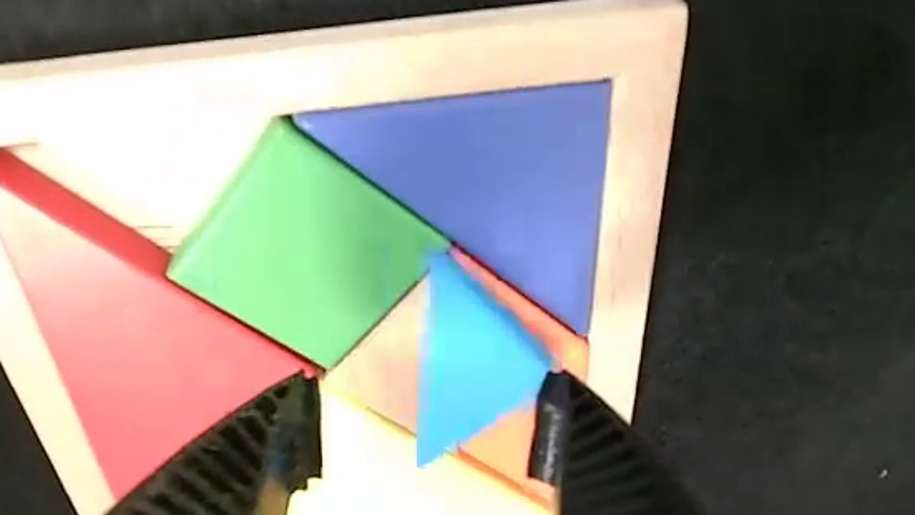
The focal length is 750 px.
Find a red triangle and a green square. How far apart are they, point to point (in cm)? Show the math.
Red triangle: pixel (133, 333), depth ≈ 14.3 cm
Green square: pixel (304, 241), depth ≈ 13.3 cm
Difference across the image ≈ 3.7 cm
Depth difference = 14.3 - 13.3 = 1.0 cm
Distance = sqrt(difference across the image^2 + depth difference^2) = sqrt(3.7^2 + 1.0^2) = 3.8 cm
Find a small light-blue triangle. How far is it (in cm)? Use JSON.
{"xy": [472, 354], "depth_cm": 14.0}
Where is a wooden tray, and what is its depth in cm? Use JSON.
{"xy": [276, 67], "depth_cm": 11.8}
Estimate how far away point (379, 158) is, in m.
0.126
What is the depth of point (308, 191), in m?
0.128
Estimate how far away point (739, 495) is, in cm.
18.8
